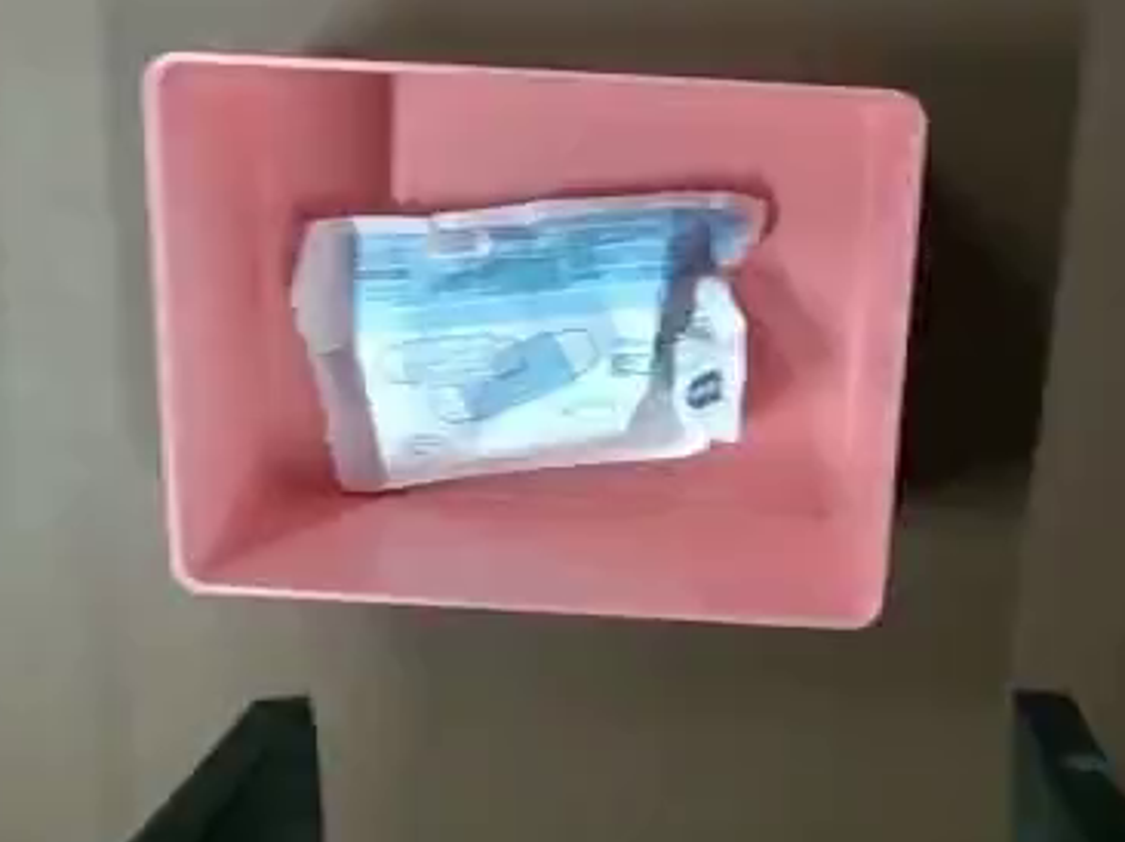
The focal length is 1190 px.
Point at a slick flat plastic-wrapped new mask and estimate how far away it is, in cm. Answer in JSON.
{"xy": [539, 336], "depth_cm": 50.7}
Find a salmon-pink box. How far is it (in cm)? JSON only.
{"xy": [859, 342], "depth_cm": 52.8}
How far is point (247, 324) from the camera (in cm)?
49.2
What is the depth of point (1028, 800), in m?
0.128
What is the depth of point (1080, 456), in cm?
53.6
